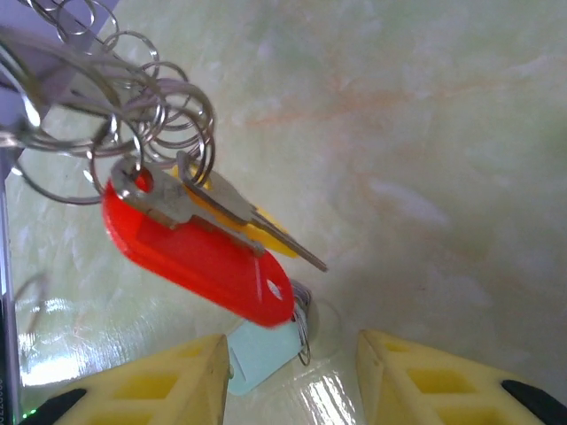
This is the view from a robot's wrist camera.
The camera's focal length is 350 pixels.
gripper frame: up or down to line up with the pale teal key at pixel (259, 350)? down
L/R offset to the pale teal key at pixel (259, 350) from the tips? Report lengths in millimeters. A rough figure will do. 12 millimeters left
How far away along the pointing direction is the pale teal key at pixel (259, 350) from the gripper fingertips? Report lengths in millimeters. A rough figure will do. 28 millimeters
